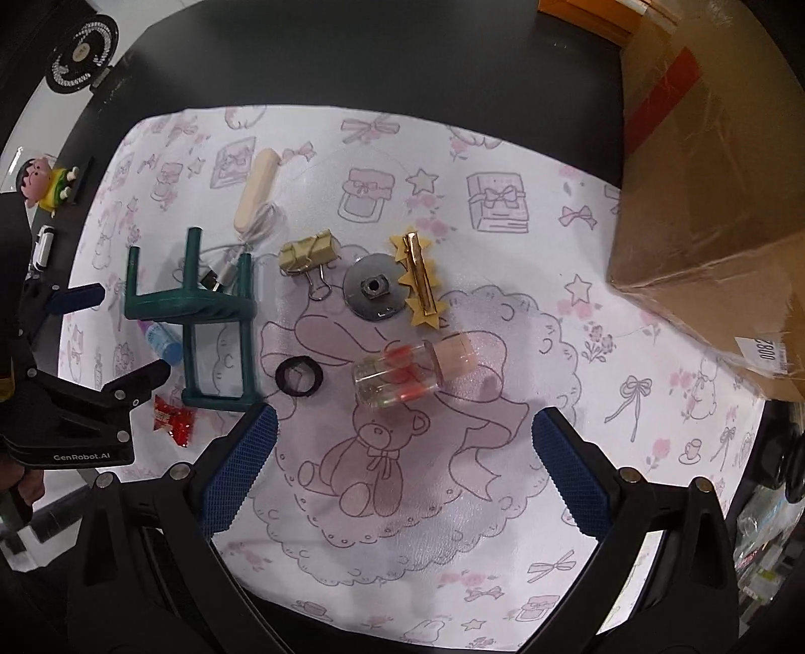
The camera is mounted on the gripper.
Query: Is the gripper opening of 0.05m too narrow to fit around the pink cap at x=457, y=359? Reply YES or NO.
Result: NO
Query: To get the pink cap at x=457, y=359 onto the patterned cloth at x=468, y=550, is the required image direction down or up?
Result: down
